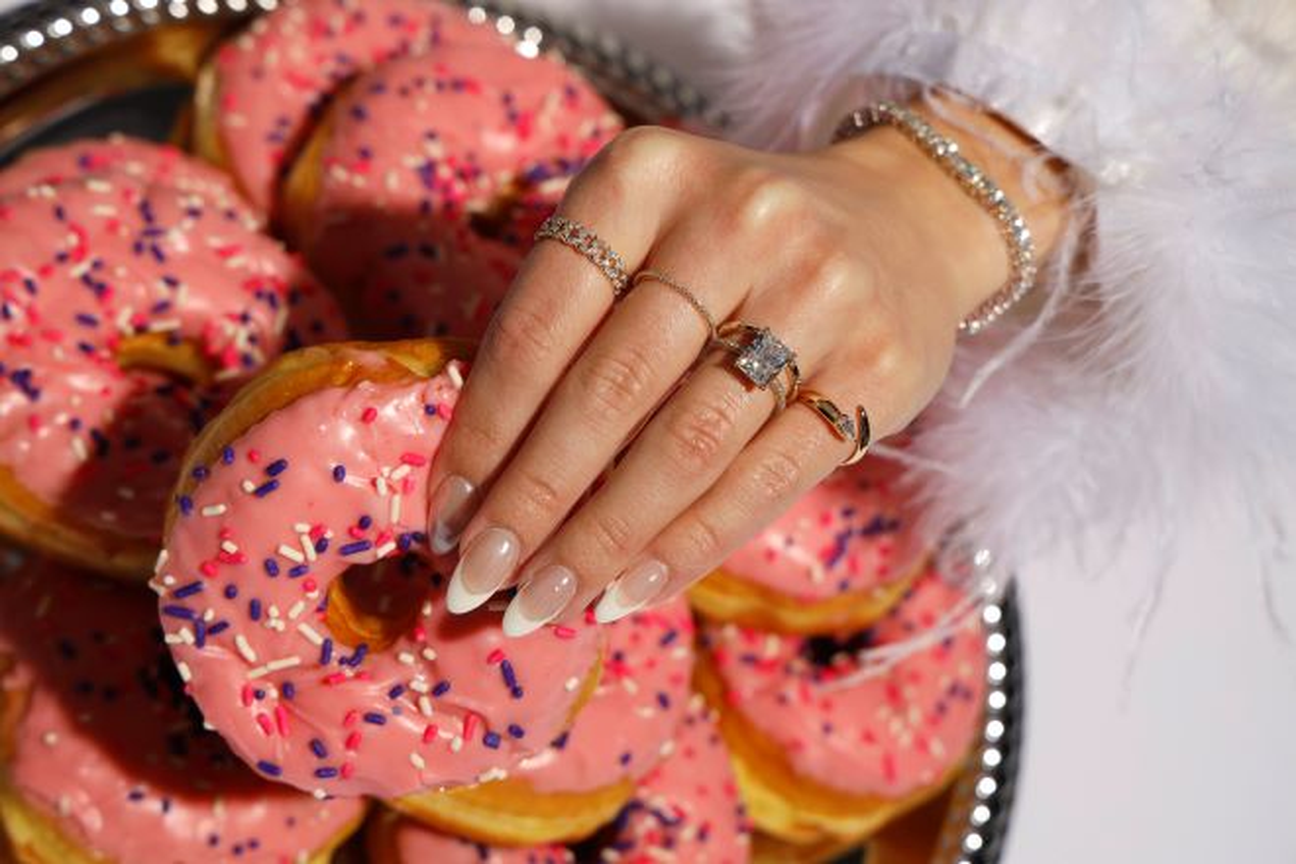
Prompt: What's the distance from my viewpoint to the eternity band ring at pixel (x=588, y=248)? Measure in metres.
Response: 0.381 metres

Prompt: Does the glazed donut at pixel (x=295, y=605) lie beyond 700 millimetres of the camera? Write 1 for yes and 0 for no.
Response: 0

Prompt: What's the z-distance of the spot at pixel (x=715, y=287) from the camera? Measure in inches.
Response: 15.2 inches

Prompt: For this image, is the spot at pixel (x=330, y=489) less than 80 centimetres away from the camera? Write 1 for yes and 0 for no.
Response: 1

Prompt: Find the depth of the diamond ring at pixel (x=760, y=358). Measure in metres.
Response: 0.384 metres

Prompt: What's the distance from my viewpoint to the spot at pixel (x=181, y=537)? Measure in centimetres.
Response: 39.2 centimetres

